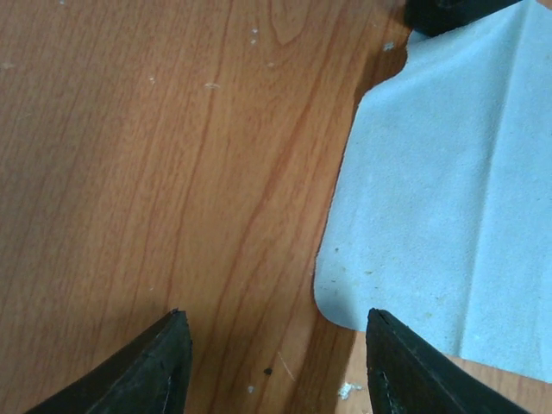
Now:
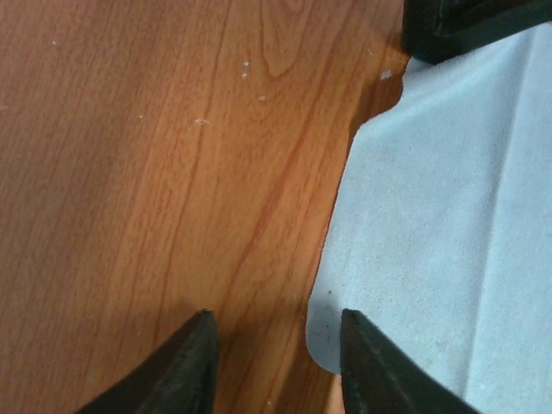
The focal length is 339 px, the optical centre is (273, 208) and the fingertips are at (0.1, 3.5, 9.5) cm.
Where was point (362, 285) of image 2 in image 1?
[367, 243]
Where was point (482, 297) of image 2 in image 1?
[477, 255]
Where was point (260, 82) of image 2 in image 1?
[269, 49]
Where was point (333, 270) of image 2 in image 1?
[339, 229]
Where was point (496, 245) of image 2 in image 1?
[490, 208]
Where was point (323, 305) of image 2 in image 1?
[331, 262]
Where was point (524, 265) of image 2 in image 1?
[516, 226]
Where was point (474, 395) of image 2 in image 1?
[470, 345]
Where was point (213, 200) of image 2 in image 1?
[224, 161]
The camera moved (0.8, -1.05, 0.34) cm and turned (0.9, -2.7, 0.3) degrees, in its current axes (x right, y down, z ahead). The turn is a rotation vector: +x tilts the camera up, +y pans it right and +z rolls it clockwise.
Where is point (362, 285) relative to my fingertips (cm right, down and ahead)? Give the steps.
Same point in image 1: (367, 243)
Lens distortion: small
With the camera's turn undone = (367, 243) rotated by (-0.9, 2.7, -0.3) degrees = (385, 248)
Parallax in y = 248 - 285 = -37 px
Pixels from centre = 248 - 208 = 40 px
Depth = (focal length * move down - pixels from centre * move ahead) / parallax = (339 * (-1.05) - 40 * 0.34) / (-37) = (-355.95 - 13.6) / (-37) = -369.55 / (-37) = 10.0 cm
Right of the camera = (x - centre x) * depth / focal length = (362 - 273) * 10.0 / 339 = 2.6 cm
Down from the camera = (y - centre y) * depth / focal length = (285 - 208) * 10.0 / 339 = 2.3 cm
Offset = (right, down, depth) - fingertips = (2.6, 2.3, 10.0) - (0.1, 3.5, 9.5) = (2.5, -1.2, 0.5) cm
Is that point where the fingertips would close? maybe
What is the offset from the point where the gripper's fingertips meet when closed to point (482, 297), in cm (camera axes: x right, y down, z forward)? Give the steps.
Same point in image 1: (477, 255)
Lens distortion: small
With the camera's turn undone = (477, 255) rotated by (-0.9, 2.7, -0.3) degrees = (500, 261)
Parallax in y = 261 - 297 = -36 px
Pixels from centre = 261 - 208 = 53 px
Depth = (focal length * move down - pixels from centre * move ahead) / parallax = (339 * (-1.05) - 53 * 0.34) / (-36) = (-355.95 - 18.02) / (-36) = -373.97 / (-36) = 10.4 cm
Right of the camera = (x - centre x) * depth / focal length = (482 - 273) * 10.4 / 339 = 6.4 cm
Down from the camera = (y - centre y) * depth / focal length = (297 - 208) * 10.4 / 339 = 2.7 cm
Offset = (right, down, depth) - fingertips = (6.4, 2.7, 10.4) - (0.1, 3.5, 9.5) = (6.3, -0.8, 0.9) cm
Is that point where the fingertips would close? no
